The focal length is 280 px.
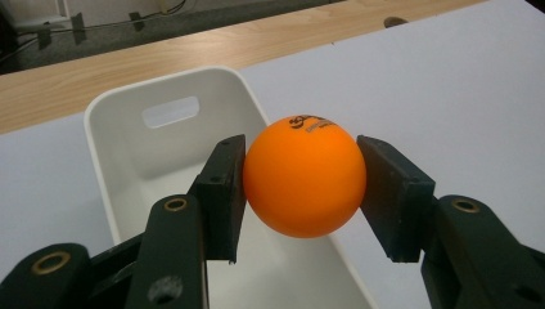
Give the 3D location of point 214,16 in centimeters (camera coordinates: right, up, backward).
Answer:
(-31.9, 75.3, -151.0)

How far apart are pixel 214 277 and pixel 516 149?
34.9 centimetres

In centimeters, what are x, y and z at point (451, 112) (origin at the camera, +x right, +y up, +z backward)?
(21.4, 5.0, -33.2)

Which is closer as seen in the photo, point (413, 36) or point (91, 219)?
point (91, 219)

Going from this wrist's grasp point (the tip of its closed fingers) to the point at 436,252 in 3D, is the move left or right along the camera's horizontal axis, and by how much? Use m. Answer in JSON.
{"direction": "right", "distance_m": 0.031}

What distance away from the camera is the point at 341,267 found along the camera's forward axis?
14.0 cm

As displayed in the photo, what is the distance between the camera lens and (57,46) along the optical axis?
4.334 ft

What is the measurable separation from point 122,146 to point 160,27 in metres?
1.466

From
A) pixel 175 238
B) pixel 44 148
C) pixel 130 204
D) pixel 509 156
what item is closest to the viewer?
pixel 175 238

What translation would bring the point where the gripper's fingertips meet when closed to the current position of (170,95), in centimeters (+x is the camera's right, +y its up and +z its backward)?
(-8.0, 4.2, -8.0)

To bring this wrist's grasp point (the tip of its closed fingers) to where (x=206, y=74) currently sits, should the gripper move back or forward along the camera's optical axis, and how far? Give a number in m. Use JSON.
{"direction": "forward", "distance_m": 0.078}

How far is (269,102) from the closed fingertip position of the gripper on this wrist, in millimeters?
210

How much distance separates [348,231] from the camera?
0.802ft

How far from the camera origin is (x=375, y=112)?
31.9 centimetres

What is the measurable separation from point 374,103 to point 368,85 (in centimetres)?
2.8

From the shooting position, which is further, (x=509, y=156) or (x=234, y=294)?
(x=509, y=156)

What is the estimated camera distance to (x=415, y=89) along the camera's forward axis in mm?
345

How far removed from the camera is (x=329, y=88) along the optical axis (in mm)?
331

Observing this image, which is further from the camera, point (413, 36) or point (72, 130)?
point (413, 36)

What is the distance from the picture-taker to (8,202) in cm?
23.1

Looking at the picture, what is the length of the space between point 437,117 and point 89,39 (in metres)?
1.595

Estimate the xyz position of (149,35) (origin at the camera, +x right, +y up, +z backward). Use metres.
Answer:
(-0.619, 0.600, -1.397)

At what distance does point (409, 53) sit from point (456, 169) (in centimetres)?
17.8

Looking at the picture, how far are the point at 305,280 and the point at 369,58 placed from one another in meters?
0.289

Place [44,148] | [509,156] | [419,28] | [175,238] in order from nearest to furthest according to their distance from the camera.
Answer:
[175,238], [44,148], [509,156], [419,28]

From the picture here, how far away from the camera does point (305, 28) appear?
417 millimetres

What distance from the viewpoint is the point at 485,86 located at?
1.184 feet
